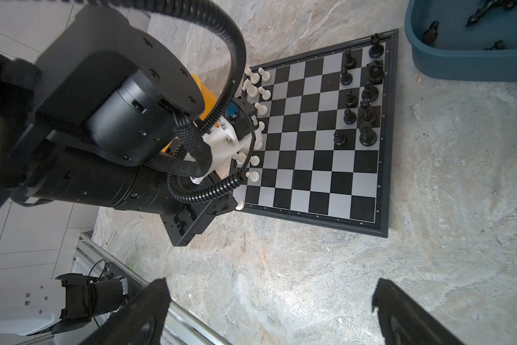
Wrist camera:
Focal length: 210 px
Which sideways direction should the gripper take to stay clear of the dark teal plastic tray at (468, 62)? -> left
To place the flat black-and-grey checked chessboard at (312, 164) at the dark teal plastic tray at (468, 62), would a person move it down or up in the picture? -> up
Is the flat black-and-grey checked chessboard at (312, 164) currently to the right of your hand? -> yes
To be at the dark teal plastic tray at (468, 62), must the flat black-and-grey checked chessboard at (312, 164) go farther from the camera or closer to it? -> closer
